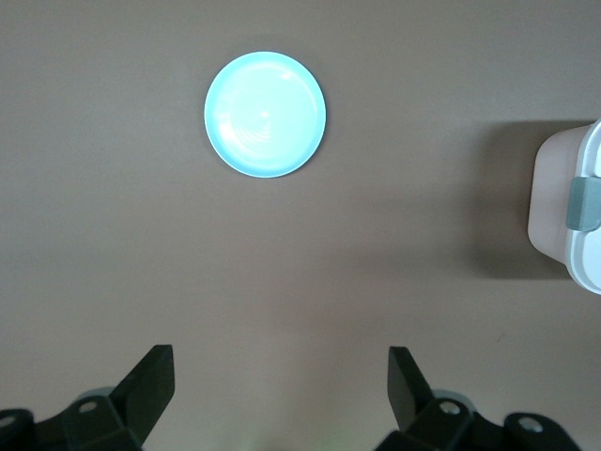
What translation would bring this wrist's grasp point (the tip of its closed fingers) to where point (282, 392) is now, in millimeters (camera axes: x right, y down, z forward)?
(-28, 233, 494)

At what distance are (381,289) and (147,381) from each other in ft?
1.735

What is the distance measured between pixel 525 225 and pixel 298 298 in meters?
0.395

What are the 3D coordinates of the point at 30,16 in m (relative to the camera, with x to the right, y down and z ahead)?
(-0.413, -0.322, 0.548)

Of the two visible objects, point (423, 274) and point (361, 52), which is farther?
point (423, 274)

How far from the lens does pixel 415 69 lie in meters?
0.553

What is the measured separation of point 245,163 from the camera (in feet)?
1.893

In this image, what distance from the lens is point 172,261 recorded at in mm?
615

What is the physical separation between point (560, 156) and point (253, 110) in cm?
44.3

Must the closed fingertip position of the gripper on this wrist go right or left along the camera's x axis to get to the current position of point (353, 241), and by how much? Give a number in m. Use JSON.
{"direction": "right", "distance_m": 0.093}

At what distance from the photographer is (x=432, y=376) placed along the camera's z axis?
0.648 m

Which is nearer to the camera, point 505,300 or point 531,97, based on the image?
point 531,97

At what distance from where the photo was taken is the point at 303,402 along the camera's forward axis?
661 mm

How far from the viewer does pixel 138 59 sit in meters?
0.557

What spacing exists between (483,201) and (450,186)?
0.198 feet

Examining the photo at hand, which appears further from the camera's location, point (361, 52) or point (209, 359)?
point (209, 359)

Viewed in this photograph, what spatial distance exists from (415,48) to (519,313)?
1.548 ft

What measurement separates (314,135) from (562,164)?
34.6 centimetres

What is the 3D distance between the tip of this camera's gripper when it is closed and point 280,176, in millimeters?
447

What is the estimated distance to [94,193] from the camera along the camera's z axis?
1.955ft

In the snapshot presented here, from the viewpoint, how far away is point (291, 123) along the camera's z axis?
22.26 inches

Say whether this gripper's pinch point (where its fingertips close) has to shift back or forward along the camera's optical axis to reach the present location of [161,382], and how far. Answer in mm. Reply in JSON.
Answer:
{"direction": "back", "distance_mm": 24}

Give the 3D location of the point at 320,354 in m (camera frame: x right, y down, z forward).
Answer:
(0.030, 0.221, 0.643)

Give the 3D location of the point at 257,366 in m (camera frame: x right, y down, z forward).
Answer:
(-0.082, 0.246, 0.649)

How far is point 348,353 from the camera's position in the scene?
641mm
